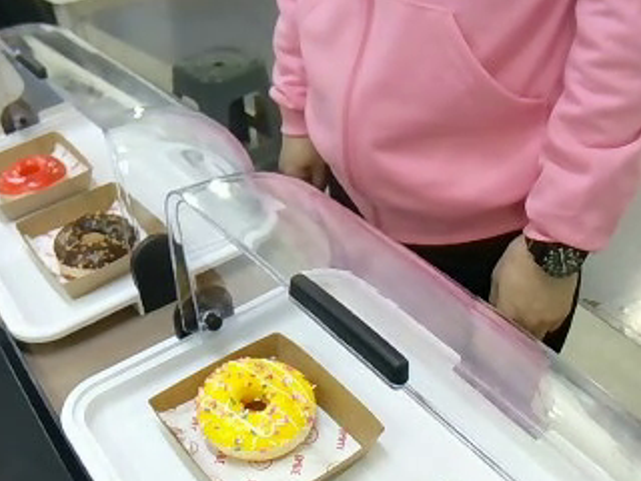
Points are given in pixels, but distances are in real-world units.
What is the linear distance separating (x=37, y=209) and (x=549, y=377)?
0.59m

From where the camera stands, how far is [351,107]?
64.1 cm

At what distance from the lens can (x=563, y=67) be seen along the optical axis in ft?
1.82

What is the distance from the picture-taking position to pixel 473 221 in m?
0.65

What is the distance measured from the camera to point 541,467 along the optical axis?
1.617ft

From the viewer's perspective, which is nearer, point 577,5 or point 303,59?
point 577,5

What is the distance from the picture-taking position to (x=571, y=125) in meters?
0.53

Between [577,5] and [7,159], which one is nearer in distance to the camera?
[577,5]

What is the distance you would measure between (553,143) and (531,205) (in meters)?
0.05

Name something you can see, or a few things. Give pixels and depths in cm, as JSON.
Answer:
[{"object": "red donut", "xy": [29, 171], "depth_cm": 81.7}]

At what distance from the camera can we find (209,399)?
20.92 inches

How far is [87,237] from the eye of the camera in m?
0.72

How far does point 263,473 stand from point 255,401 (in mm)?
60

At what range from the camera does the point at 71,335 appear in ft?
2.18

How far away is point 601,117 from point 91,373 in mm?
472

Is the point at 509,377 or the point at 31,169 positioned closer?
the point at 509,377

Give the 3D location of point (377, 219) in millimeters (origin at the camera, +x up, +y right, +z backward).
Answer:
(21, 56, -713)

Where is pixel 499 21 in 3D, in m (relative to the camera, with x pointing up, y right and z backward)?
(0.166, 0.138, -0.529)
